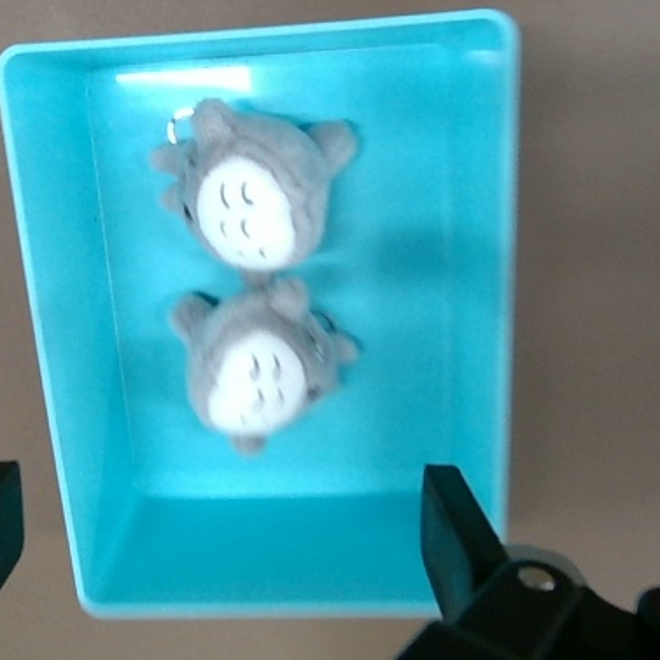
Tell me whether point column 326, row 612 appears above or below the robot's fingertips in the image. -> Below.
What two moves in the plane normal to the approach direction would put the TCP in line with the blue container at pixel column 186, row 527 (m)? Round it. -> Left 0.04 meters, down 0.15 meters.
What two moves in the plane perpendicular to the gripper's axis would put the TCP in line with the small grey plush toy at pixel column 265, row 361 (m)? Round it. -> Right 0.01 meters, down 0.02 meters.
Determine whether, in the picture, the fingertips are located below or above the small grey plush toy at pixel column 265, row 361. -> Below.
